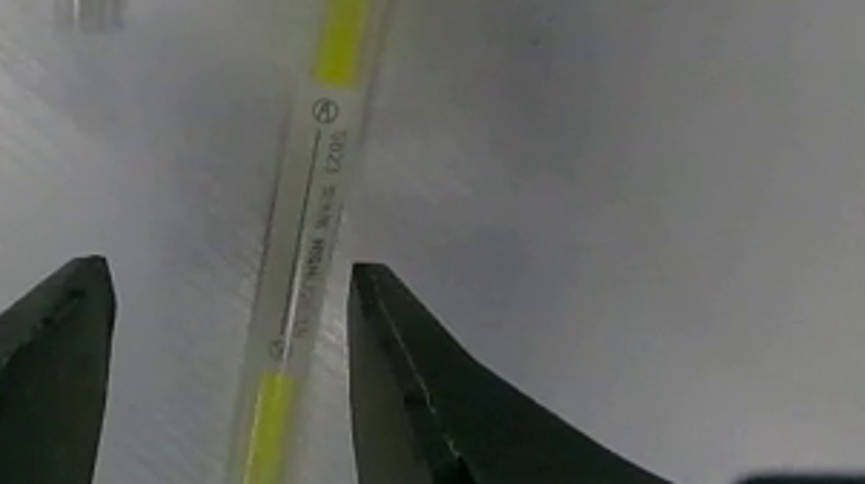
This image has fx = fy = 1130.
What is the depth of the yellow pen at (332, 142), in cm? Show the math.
Real span ≈ 1.1 cm
Endpoints: (288, 133), (358, 148)
Span in pixels = sqrt((358 - 288)^2 + (148 - 133)^2) = 72 px
Depth = focal length * real span / span in pixels = 1130 * 1.1 / 72 = 17.3 cm
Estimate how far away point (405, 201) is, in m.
0.17
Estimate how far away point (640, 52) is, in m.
0.16
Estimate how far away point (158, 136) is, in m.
0.17
